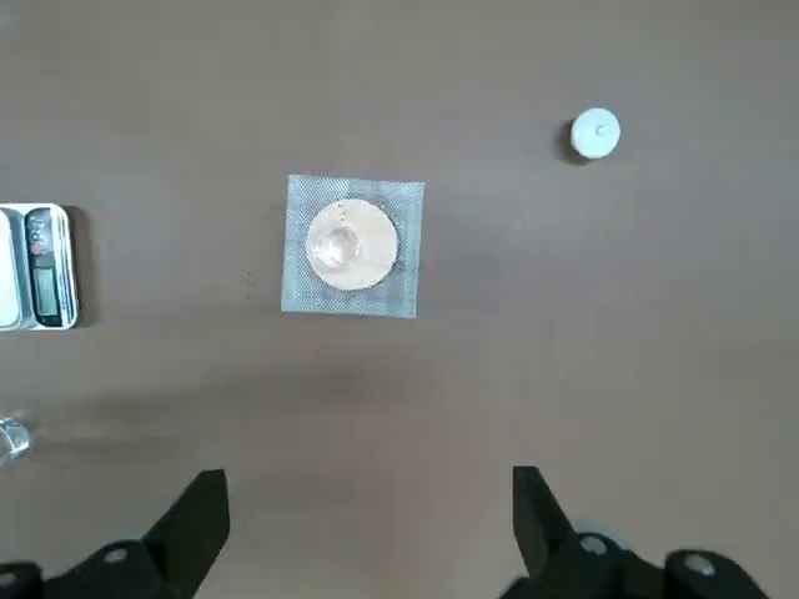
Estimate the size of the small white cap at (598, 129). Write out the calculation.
Physical size ≈ 5.4 cm
Edge pixels: (577, 151), (614, 114)
Size in pixels = √((614 − 577)² + (151 − 114)²) = 52 px
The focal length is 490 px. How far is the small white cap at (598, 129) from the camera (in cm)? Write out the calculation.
Distance = focal length × physical size / size in pixels = 490 × 5.4 / 52 = 50.9 cm
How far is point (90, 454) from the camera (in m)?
0.61
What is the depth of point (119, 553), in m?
0.10
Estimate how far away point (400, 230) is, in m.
0.45
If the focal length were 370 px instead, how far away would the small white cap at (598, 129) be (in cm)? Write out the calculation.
Distance = focal length × physical size / size in pixels = 370 × 5.4 / 52 = 38.4 cm
